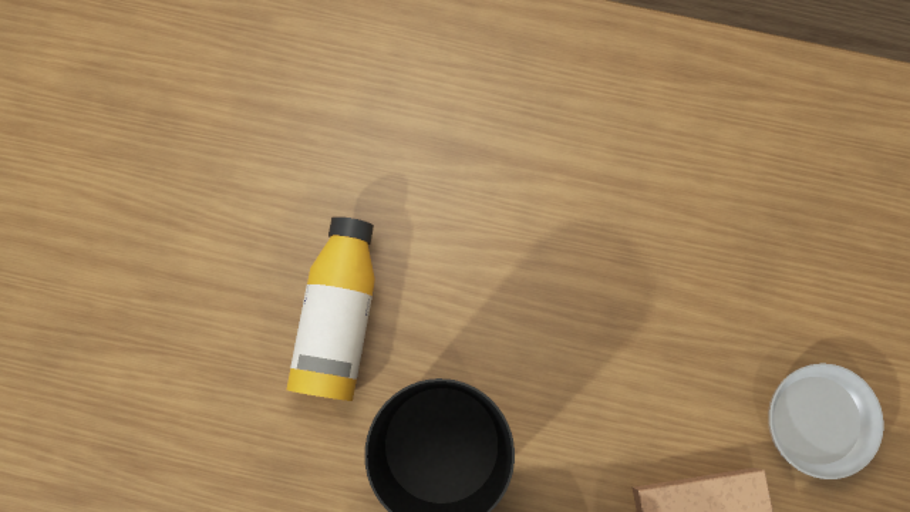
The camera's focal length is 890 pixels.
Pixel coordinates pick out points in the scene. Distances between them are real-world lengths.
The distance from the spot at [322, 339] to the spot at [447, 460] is 121 mm.
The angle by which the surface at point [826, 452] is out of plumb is 90 deg.
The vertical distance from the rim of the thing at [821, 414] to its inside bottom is 16 mm.
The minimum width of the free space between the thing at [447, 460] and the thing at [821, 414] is 182 mm.
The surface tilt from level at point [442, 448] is 0 deg.
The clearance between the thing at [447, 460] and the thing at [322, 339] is 26 mm.
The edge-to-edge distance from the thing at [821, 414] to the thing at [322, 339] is 281 mm.
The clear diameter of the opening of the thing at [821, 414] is 75 mm.
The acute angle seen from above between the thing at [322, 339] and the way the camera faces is 8 deg.
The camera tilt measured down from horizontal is 81 deg.
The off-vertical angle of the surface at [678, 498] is 90 deg.
